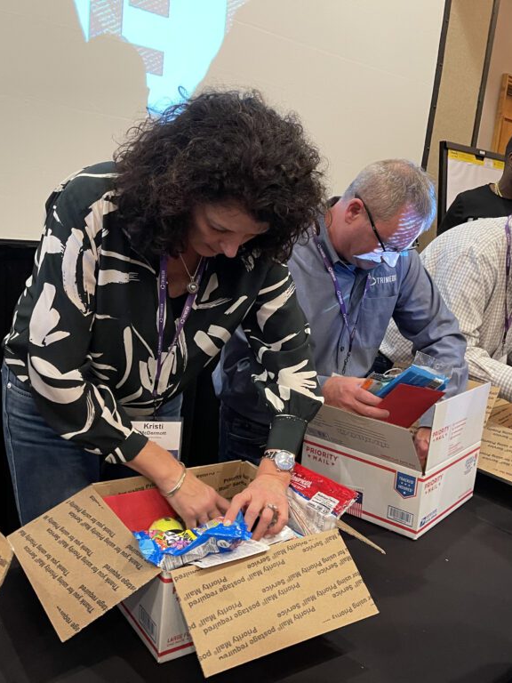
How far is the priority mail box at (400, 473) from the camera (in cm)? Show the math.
Opposite edges: (301, 461), (478, 460)
Actual size ≈ 34.1 cm
Apparent size = √((478 - 301)² + (461 - 460)²) = 177 px
Focal length ≈ 610 px
Depth = focal length × actual size / apparent size = 610 × 34.1 / 177 = 117.5 cm
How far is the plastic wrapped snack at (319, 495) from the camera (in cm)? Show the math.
Opposite edges: (292, 474), (353, 504)
Actual size ≈ 11.3 cm
Apparent size = √((353 - 292)² + (504 - 474)²) = 68 px
Depth = focal length × actual size / apparent size = 610 × 11.3 / 68 = 101.4 cm
